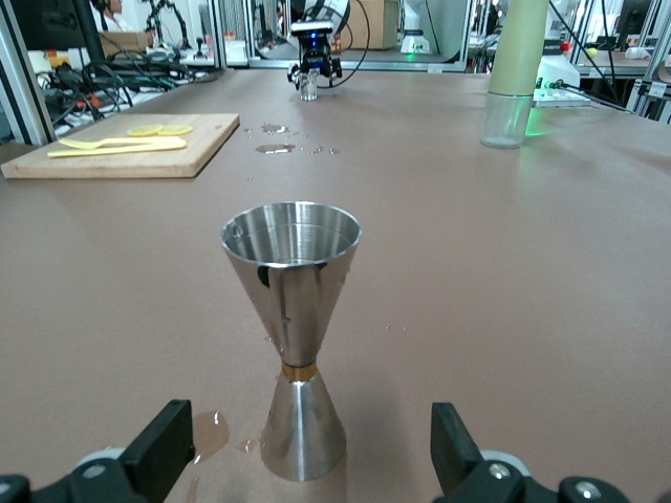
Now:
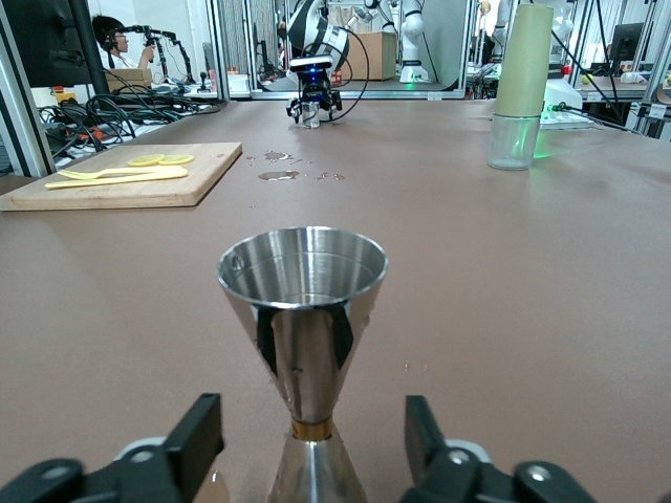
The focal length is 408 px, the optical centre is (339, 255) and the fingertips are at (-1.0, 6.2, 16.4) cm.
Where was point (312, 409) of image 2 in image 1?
[299, 354]
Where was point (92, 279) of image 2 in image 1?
[99, 245]
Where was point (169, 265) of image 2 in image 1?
[170, 234]
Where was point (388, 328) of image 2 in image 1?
[373, 295]
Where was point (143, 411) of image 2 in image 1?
[152, 362]
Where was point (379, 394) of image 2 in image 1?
[361, 351]
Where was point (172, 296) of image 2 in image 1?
[174, 262]
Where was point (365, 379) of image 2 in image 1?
[350, 339]
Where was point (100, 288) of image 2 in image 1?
[106, 253]
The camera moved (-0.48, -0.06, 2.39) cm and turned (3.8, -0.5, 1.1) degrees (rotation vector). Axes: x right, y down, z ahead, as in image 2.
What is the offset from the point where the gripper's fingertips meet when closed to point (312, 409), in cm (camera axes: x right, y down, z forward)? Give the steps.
Match in image 1: (299, 354)
Lens distortion: small
Corrected for the turn = (299, 354) rotated by (-3.8, 0.5, -1.1) degrees = (304, 384)
Disparity in y = 384 − 409 = -25 px
Pixels from centre = 384 − 255 = 129 px
Depth = (focal length × move down − pixels from centre × move ahead) ÷ disparity = (408 × (-0.06) − 129 × 2.39) ÷ (-25) = (-24.48 − 308.31) ÷ (-25) = -332.79 ÷ (-25) = 13.3 cm
Right of the camera = (x − centre x) × depth ÷ focal length = (312 − 339) × 13.3 ÷ 408 = -0.9 cm
Down from the camera = (y − centre y) × depth ÷ focal length = (409 − 255) × 13.3 ÷ 408 = 5.0 cm
From the fingertips = (right, down, depth) − fingertips = (-0.9, 5.0, 13.3) − (-1.0, 6.2, 16.4) = (0.1, -1.2, -3.1) cm
Between the fingers? maybe
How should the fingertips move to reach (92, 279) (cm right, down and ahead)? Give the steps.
Match in image 1: (99, 245)
Lens distortion: small, but there's too little parallax to triangulate reliably
Depth ≈ 33.8 cm
Right of the camera ≈ -20.7 cm
Down from the camera ≈ 2.0 cm
From the fingertips = (right, down, depth) − fingertips = (-20.7, 2.0, 33.8) − (-1.0, 6.2, 16.4) = (-19.7, -4.2, 17.4) cm
Between the fingers? no
